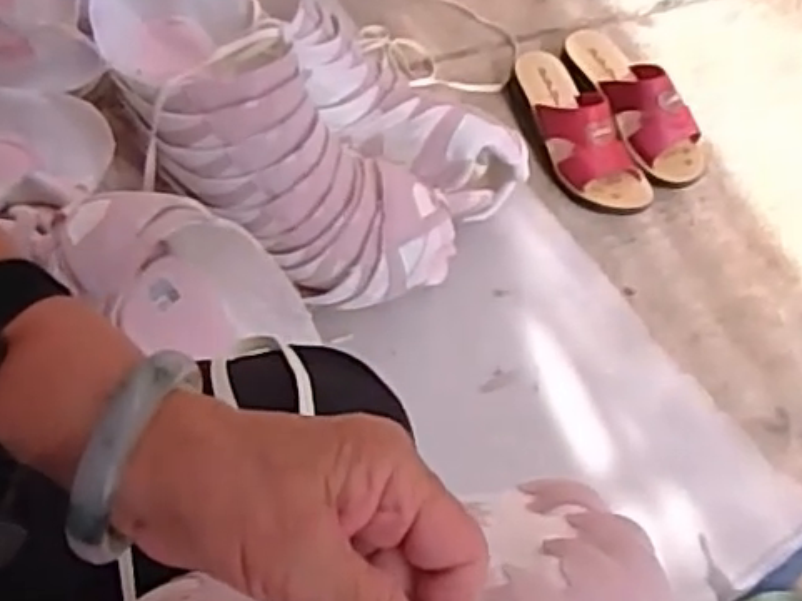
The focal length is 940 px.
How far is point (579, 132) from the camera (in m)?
1.04
